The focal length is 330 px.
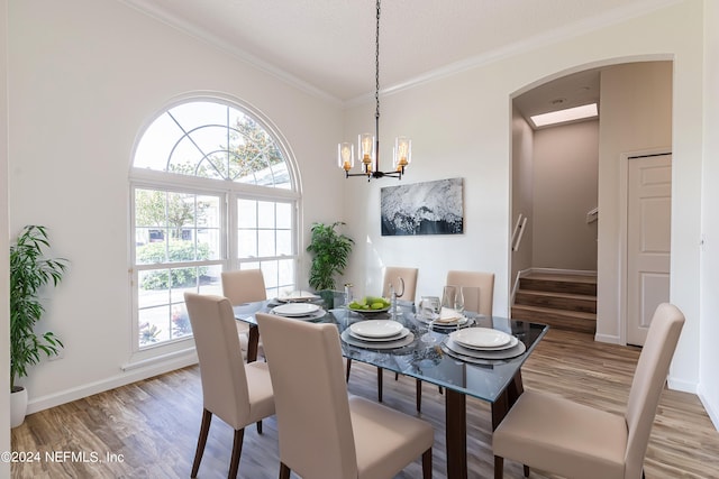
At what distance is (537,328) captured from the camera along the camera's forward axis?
187 centimetres

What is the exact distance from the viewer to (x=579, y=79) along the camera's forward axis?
4.19 meters

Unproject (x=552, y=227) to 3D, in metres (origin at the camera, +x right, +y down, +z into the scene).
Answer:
(3.57, -0.23, 6.13)

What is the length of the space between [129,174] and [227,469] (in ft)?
7.90

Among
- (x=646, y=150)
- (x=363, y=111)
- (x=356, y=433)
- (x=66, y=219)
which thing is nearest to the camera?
(x=356, y=433)

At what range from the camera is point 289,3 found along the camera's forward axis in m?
2.77

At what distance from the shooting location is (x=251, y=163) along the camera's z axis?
3.82 m

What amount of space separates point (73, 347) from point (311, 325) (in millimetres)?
2552

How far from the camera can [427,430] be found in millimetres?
1405

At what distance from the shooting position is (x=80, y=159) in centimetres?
254

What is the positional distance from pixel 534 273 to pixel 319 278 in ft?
13.5

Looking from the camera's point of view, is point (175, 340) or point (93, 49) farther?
point (175, 340)

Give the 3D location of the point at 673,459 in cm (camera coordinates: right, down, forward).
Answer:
(174, 122, 183)

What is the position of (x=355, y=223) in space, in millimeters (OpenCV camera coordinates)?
(-57, -228, 4793)

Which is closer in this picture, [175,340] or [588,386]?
[588,386]

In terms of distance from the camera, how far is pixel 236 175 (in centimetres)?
367

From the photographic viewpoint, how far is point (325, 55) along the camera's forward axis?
3.60 metres

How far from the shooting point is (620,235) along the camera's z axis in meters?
3.73

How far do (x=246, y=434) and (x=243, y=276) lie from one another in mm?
1225

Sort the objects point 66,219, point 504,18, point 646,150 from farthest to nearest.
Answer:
1. point 646,150
2. point 504,18
3. point 66,219

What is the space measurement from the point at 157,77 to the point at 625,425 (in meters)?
4.00

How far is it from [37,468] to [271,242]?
2.67 metres

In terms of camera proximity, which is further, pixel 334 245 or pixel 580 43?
pixel 334 245
